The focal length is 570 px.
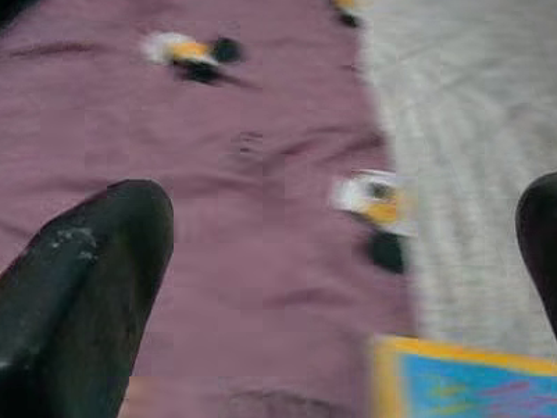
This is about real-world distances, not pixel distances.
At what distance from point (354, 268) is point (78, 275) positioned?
0.44 metres

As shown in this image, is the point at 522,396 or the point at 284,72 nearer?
the point at 522,396

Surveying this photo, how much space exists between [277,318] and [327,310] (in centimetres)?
4.2

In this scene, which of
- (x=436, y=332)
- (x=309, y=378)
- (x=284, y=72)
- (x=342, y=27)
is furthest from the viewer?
(x=342, y=27)

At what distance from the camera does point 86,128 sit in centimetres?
61.1

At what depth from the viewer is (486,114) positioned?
0.74m

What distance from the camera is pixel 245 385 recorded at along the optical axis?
0.35 meters

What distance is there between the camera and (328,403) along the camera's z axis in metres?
0.37

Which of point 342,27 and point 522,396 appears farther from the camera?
point 342,27

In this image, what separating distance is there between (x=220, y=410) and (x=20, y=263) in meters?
0.28

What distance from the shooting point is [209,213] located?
0.53m

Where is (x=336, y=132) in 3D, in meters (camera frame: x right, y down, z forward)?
(0.066, -0.086, 0.630)

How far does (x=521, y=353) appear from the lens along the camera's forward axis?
489mm

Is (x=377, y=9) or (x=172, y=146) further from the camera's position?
(x=377, y=9)

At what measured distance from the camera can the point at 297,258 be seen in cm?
49.6

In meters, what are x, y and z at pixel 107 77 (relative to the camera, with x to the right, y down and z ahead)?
(-0.204, -0.159, 0.680)

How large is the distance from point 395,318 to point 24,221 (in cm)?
32.6

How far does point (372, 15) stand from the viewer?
911 millimetres

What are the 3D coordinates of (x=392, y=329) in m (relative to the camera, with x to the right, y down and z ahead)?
(0.093, 0.098, 0.462)

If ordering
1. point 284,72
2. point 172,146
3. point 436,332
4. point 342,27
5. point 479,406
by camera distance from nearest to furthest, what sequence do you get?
point 479,406 < point 436,332 < point 172,146 < point 284,72 < point 342,27

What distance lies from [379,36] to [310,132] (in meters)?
0.33

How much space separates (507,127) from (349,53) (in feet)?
0.79

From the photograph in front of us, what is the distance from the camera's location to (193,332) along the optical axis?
1.430 ft
